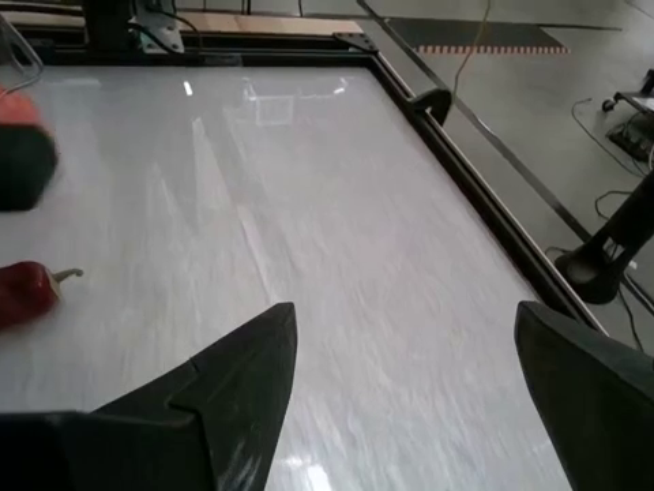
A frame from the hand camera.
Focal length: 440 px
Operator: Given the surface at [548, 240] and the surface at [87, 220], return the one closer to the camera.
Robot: The surface at [87, 220].
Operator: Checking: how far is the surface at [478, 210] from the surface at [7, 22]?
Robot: 24.8 in.
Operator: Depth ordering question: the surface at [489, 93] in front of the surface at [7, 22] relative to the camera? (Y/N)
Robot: N.
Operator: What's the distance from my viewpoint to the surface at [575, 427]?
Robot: 3.0 in.
